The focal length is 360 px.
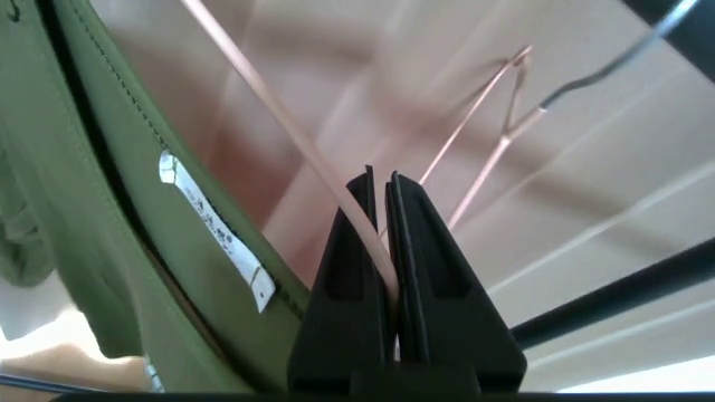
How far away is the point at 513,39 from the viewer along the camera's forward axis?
315 millimetres

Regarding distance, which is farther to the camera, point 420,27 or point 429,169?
point 429,169

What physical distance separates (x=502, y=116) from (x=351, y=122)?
0.163 m

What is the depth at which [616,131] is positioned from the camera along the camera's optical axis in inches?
16.10

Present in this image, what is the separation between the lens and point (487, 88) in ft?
1.180

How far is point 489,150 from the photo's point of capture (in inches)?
16.84

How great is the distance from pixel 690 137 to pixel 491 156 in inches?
9.32

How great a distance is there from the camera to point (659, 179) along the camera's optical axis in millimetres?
486

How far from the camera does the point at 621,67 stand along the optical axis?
0.337 meters

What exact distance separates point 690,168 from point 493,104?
1.035ft

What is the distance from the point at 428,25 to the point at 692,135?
360 millimetres

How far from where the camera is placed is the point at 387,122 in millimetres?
400

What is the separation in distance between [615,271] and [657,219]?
135 mm

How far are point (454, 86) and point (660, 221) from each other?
17.03 inches

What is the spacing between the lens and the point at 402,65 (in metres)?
0.344

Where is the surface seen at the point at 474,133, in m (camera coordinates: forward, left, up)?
(0.407, -0.133, 0.078)

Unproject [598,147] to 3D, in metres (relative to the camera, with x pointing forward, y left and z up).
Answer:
(0.431, -0.292, 0.066)

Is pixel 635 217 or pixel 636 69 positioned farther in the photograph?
pixel 635 217

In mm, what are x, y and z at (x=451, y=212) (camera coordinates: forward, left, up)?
(529, -140, -15)

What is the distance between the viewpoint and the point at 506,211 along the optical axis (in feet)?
1.741

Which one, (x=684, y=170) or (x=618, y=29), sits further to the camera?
(x=684, y=170)
